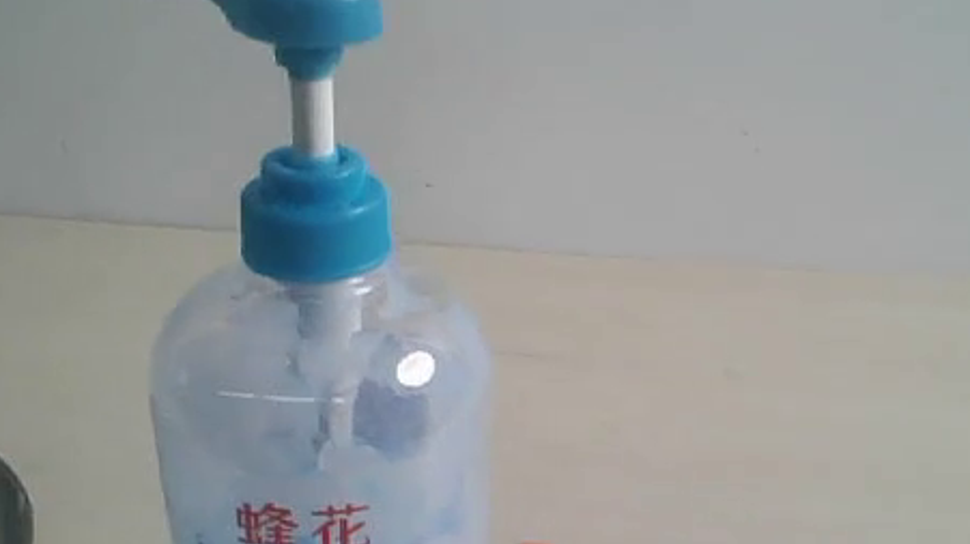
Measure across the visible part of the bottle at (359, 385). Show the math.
Actual span ≈ 8.5 cm
Opposite edges: (151, 390), (488, 383)
Span in the image = √((488 − 151)² + (390 − 383)²) = 337 px
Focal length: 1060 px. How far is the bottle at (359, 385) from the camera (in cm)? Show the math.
Depth = focal length × actual span / span in the image = 1060 × 8.5 / 337 = 26.7 cm
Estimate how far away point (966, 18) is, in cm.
59.9
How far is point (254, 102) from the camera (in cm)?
68.9
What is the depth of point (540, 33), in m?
0.638
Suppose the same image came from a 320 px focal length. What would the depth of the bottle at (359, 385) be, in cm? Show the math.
Depth = focal length × actual span / span in the image = 320 × 8.5 / 337 = 8.1 cm
